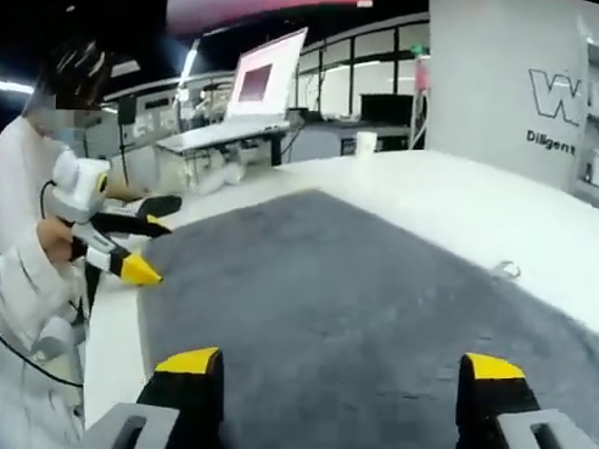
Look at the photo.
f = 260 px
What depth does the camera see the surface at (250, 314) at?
About 14.3 cm from the camera.
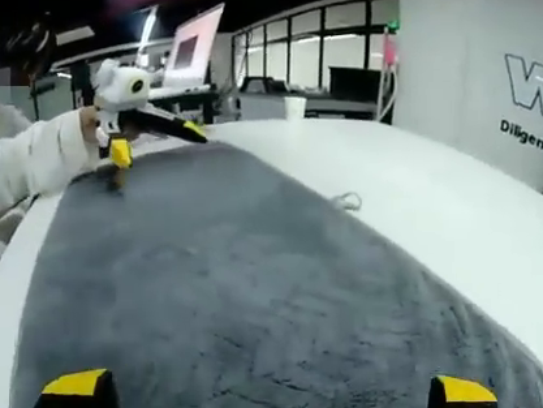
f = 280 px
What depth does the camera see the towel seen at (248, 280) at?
About 19.8 cm from the camera.
